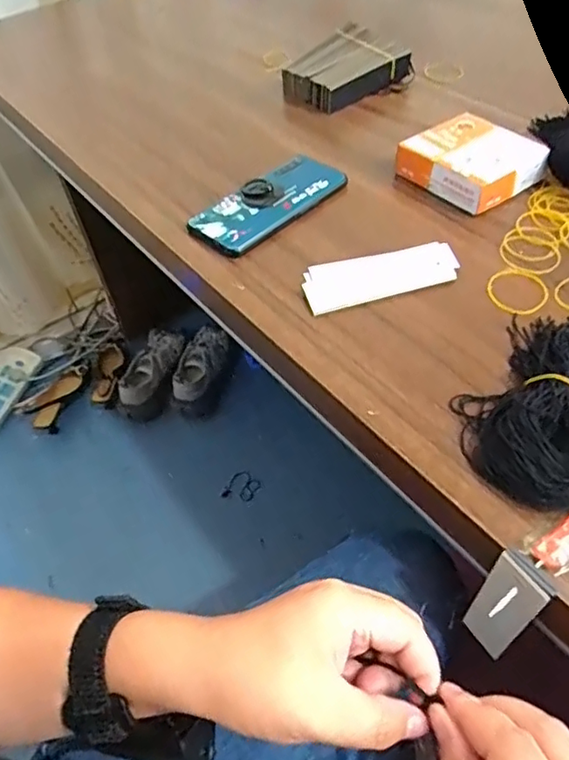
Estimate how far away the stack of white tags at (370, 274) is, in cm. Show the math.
Edges: (303, 293), (454, 254)
Actual span ≈ 13.3 cm
Apparent span = √((454 − 303)² + (293 − 254)²) = 156 px
Focal length ≈ 570 px
Distance from the camera = focal length × actual span ÷ apparent span = 570 × 13.3 ÷ 156 = 48.6 cm
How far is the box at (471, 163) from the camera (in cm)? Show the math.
Edges: (406, 138), (530, 187)
Actual span ≈ 13.0 cm
Apparent span = √((530 − 406)² + (187 − 138)²) = 133 px
Distance from the camera = focal length × actual span ÷ apparent span = 570 × 13.0 ÷ 133 = 55.7 cm
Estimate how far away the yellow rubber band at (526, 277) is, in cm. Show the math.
Edges: (486, 291), (548, 291)
Actual span ≈ 5.1 cm
Apparent span = 548 − 486 = 62 px
Distance from the camera = focal length × actual span ÷ apparent span = 570 × 5.1 ÷ 62 = 46.9 cm
